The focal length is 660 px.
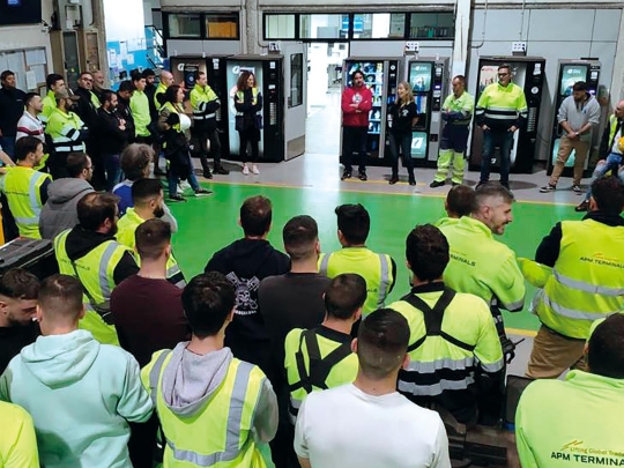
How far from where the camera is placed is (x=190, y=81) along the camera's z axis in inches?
462

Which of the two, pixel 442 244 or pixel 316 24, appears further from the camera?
pixel 316 24

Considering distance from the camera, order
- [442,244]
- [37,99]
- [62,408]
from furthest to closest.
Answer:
[37,99]
[442,244]
[62,408]

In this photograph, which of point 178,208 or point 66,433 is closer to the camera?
point 66,433

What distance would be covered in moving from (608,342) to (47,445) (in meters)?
2.11

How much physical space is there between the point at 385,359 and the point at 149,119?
805cm

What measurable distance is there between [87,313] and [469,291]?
2.20 meters

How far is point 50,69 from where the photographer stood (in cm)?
1135

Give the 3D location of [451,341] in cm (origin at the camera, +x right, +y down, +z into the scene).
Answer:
(61, 47, 293)

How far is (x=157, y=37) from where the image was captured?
16.7 metres

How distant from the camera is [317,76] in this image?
20.5 meters

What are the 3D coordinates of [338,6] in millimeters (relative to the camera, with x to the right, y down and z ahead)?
(487, -4306, 12493)

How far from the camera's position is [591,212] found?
4.09 m

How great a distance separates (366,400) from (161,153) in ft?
29.3

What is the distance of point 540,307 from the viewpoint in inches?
171

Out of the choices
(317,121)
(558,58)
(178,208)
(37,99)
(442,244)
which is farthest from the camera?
(317,121)

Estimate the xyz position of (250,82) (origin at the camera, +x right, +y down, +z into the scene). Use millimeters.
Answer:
(-1012, -2474, 10717)

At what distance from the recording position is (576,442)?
220 centimetres

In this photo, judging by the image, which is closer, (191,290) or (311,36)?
(191,290)

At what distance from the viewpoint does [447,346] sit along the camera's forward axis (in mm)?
2934

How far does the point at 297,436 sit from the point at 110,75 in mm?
12066

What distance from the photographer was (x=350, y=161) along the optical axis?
10.8 metres

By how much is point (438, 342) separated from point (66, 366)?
1561 mm
